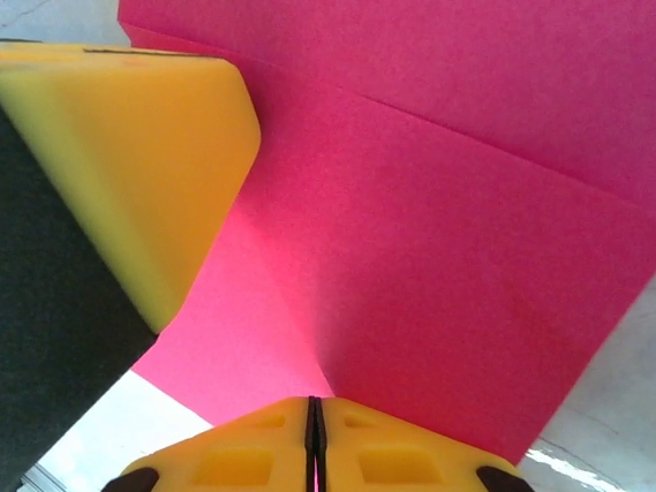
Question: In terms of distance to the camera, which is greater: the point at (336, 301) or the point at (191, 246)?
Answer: The point at (336, 301)

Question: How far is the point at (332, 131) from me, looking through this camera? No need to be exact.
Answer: About 73 millimetres

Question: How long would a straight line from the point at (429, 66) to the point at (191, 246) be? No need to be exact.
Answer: About 41 millimetres

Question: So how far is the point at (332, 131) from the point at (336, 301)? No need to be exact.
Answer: About 31 millimetres

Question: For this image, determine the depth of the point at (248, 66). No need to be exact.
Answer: About 76 millimetres

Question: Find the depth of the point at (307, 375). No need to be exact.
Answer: About 97 millimetres

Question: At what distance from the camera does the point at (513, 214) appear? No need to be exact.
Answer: About 65 millimetres

